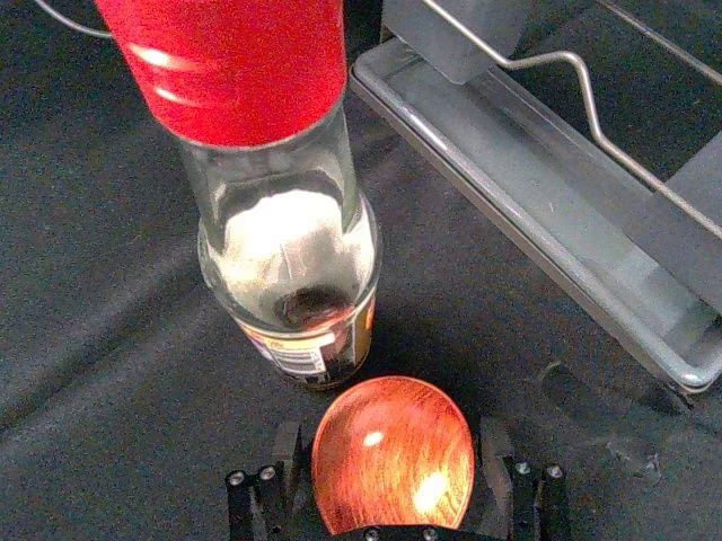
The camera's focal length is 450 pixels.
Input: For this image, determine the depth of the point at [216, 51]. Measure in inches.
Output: 1.9
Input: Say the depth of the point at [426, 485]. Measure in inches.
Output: 6.6
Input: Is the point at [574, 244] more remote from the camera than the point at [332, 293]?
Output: Yes.
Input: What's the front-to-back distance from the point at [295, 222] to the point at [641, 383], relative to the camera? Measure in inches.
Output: 4.4
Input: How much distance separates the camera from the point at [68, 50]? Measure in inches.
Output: 10.7
